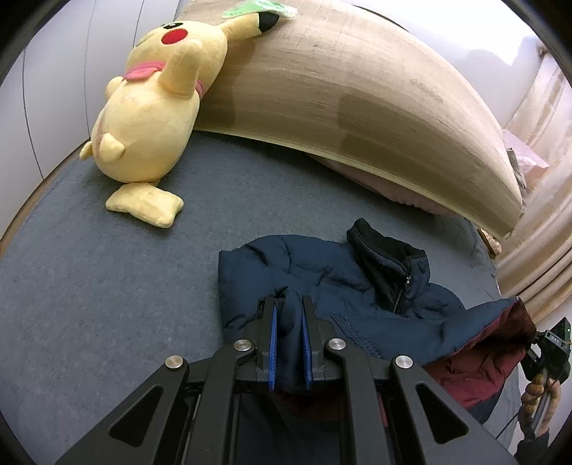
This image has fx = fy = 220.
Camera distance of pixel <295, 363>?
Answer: 92 millimetres.
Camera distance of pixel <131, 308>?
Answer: 186 millimetres.
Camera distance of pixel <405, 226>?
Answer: 475 millimetres.
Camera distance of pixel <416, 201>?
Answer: 491 millimetres.
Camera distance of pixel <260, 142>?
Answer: 445 millimetres.
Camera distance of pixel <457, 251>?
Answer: 526 millimetres.
